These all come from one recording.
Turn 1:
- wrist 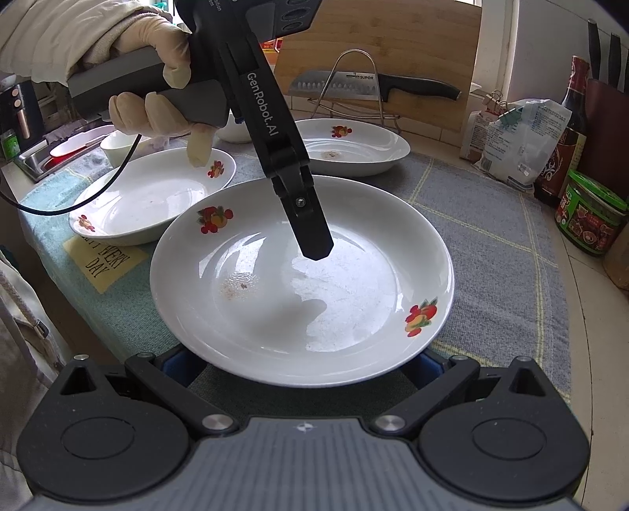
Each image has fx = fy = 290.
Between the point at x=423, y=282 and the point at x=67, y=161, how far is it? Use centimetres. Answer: 66.6
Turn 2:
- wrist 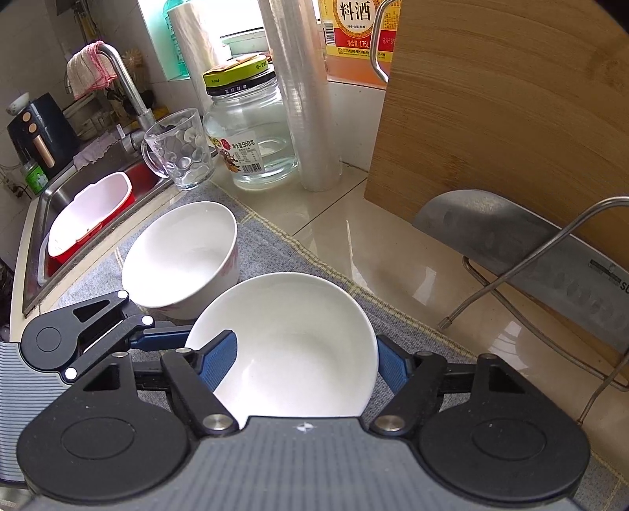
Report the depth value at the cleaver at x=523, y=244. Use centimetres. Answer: 12.4
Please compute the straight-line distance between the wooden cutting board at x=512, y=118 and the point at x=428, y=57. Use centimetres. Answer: 6.1
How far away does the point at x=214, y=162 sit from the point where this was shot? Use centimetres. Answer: 38.6
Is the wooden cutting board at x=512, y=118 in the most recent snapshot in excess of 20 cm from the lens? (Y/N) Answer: N
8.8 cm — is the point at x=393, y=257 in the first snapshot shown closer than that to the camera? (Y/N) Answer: N
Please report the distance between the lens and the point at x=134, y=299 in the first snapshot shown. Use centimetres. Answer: 18.0
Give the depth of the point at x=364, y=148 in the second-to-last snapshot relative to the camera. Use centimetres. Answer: 36.8
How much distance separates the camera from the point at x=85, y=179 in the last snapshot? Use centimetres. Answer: 68.9
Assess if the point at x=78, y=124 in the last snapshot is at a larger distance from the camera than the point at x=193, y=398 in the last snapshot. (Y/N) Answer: Y
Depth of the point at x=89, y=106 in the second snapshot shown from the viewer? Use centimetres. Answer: 89.2
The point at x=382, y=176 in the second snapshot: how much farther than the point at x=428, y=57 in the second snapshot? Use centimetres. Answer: 6.2
